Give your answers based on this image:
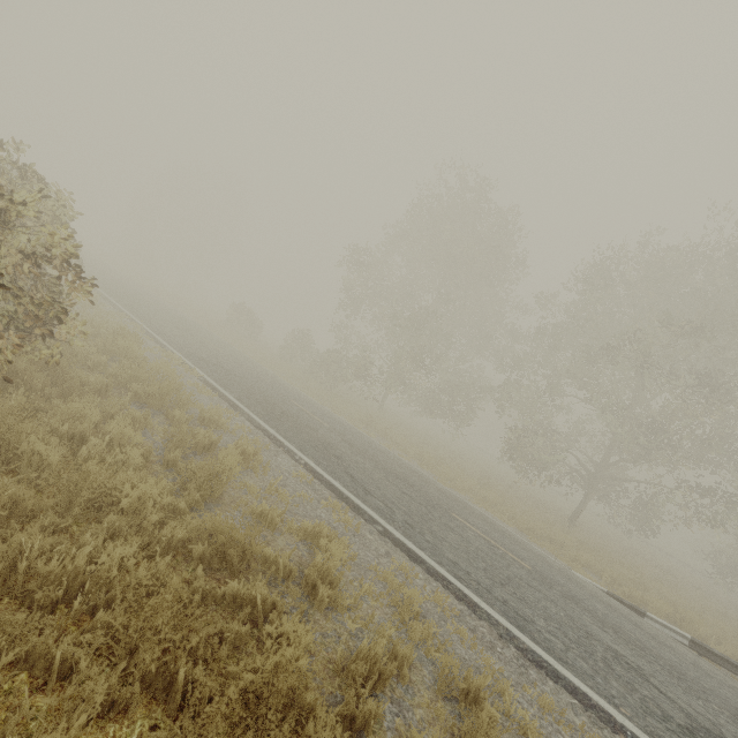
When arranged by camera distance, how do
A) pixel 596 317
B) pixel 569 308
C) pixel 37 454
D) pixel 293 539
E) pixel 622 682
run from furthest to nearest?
pixel 569 308
pixel 596 317
pixel 622 682
pixel 293 539
pixel 37 454

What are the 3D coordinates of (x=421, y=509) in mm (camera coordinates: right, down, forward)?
(1314, 3509, 9242)

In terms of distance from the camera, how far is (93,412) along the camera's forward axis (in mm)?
5418

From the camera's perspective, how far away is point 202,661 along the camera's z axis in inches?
122

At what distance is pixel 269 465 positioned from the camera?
739 cm

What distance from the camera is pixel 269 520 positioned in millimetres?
5348

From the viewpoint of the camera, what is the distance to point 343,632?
162 inches

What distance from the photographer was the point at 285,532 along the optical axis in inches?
217

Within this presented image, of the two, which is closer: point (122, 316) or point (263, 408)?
point (263, 408)

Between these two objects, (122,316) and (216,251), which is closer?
(122,316)

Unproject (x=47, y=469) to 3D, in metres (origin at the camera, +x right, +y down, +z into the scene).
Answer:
(-3.66, 1.15, 4.21)

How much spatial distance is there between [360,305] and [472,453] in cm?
1967

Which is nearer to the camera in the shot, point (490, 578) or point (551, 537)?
point (490, 578)

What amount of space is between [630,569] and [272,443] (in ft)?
57.9

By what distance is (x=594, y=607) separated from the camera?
8.67 metres

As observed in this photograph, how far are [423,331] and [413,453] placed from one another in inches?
319

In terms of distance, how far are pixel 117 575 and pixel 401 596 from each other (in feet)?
12.4

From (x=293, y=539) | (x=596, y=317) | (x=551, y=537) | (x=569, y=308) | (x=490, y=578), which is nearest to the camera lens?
(x=293, y=539)

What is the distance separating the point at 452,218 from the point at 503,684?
82.2 ft

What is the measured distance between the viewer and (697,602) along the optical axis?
17.8 meters

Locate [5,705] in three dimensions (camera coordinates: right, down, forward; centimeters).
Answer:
(-226, 209, 230)
